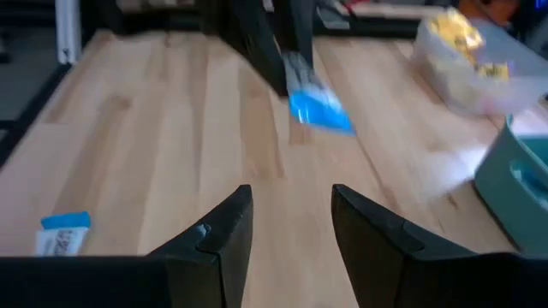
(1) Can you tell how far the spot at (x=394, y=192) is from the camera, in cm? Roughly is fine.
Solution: 29 cm
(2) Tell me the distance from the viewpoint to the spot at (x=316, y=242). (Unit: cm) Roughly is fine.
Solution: 24 cm
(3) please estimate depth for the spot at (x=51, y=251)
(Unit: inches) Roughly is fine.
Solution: 8 in
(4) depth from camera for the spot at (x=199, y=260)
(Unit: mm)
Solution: 54 mm
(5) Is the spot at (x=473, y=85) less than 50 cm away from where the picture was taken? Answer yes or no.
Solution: yes
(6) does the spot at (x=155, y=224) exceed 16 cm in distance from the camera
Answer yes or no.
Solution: yes
